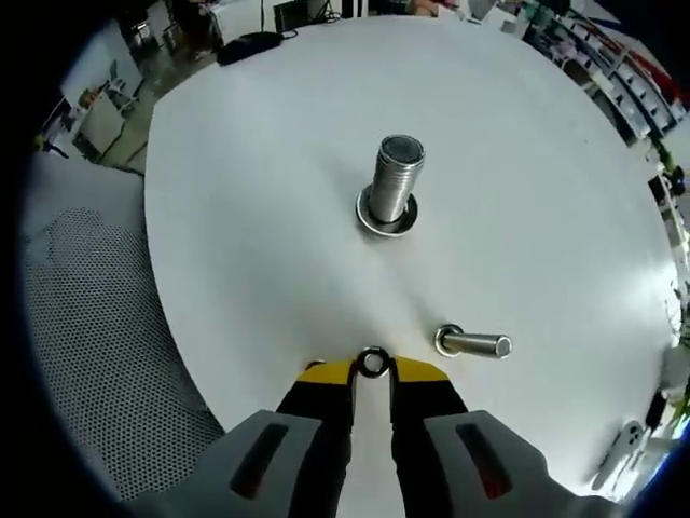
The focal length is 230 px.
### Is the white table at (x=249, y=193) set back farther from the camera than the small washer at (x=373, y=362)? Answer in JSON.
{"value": true}

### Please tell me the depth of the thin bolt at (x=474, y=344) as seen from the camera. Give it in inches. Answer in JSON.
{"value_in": 3.4}

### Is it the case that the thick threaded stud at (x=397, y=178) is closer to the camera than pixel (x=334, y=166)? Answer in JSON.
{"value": true}

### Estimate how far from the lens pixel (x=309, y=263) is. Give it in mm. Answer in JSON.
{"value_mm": 137}

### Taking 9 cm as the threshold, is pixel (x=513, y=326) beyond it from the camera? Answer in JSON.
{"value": true}

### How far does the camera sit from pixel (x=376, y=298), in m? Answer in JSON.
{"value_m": 0.134}

